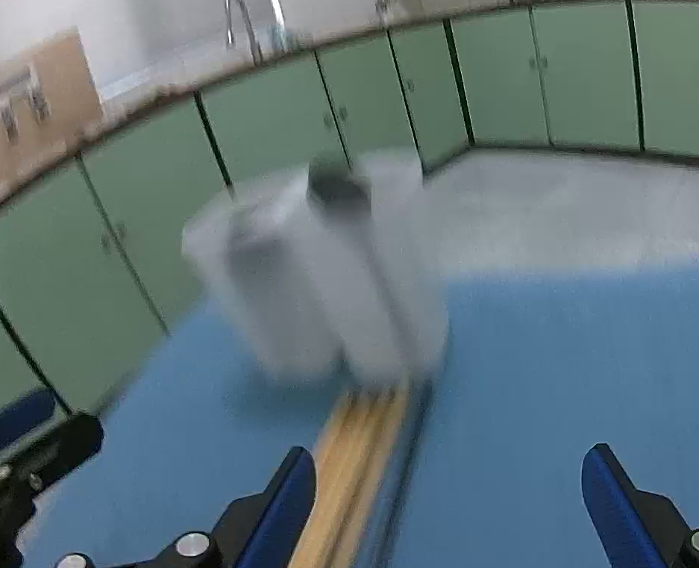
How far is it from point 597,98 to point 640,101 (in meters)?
0.206

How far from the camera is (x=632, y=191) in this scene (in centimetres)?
146.9

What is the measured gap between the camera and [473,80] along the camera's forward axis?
2.145 metres

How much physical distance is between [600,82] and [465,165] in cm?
79.9

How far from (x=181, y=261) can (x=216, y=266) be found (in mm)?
1279

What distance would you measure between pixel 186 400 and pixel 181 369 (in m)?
0.052

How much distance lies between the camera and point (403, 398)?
10.77 inches

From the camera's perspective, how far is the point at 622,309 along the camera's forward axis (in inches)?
10.79

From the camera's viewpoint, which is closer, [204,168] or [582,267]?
[582,267]

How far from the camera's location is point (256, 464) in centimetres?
27.1

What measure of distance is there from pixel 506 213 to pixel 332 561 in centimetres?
157.6

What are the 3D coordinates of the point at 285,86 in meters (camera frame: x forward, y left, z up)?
(1.547, 0.258, 0.712)

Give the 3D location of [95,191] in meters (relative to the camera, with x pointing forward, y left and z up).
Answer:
(1.213, 0.780, 0.289)

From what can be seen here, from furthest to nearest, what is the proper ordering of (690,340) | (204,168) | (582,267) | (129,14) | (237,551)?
1. (129,14)
2. (204,168)
3. (582,267)
4. (690,340)
5. (237,551)

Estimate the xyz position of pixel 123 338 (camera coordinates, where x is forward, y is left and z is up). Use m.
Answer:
(1.348, 0.740, -0.153)

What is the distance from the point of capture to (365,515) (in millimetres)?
213

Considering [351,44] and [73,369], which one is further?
[351,44]

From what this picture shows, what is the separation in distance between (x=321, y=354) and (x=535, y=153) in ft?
7.033

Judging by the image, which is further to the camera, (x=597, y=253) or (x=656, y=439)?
(x=597, y=253)

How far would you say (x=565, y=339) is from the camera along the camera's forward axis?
0.271 meters

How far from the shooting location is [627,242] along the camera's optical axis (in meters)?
1.207

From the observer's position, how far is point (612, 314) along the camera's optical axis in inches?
10.76

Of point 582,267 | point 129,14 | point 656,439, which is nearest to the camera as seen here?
point 656,439
